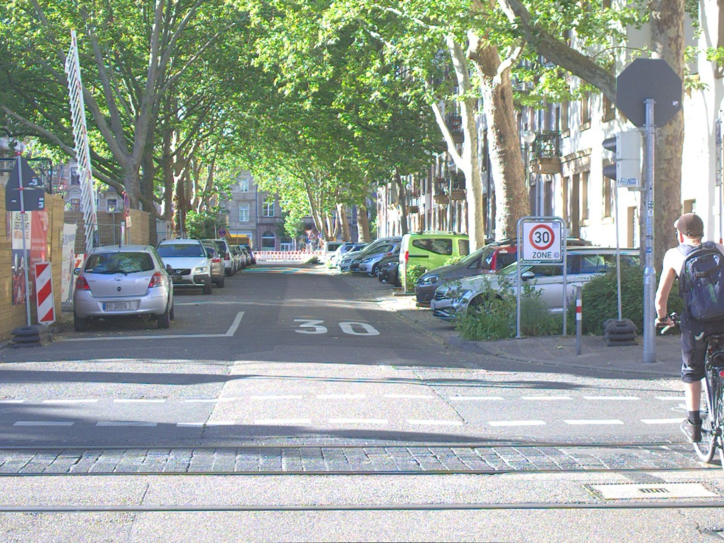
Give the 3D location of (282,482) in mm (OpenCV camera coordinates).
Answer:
(-537, 1407, 10439)

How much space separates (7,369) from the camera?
1944 cm

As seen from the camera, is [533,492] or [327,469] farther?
[327,469]

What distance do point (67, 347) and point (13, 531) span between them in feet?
49.2

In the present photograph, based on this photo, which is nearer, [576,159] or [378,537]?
[378,537]

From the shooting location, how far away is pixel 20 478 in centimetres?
1059

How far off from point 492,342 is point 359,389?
671 cm

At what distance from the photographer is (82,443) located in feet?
41.1

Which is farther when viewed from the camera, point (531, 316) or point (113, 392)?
point (531, 316)

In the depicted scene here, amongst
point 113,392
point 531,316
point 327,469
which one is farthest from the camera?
point 531,316

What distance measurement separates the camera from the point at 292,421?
1395 centimetres

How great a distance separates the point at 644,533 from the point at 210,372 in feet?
36.1

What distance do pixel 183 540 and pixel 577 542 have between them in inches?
82.5

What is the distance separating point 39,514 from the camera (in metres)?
9.10

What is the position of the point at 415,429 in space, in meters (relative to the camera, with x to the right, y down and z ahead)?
(0.46, 1.35, 13.41)

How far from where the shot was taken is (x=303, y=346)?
2275cm

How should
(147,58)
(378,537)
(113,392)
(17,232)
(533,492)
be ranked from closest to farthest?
(378,537) → (533,492) → (113,392) → (17,232) → (147,58)

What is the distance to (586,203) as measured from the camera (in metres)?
54.1

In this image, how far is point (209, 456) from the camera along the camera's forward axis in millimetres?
11742

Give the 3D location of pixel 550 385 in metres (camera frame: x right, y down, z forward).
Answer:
(2.13, 1.28, 17.50)

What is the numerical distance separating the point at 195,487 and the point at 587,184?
4505cm

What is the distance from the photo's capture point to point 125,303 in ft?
89.7

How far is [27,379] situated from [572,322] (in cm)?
888
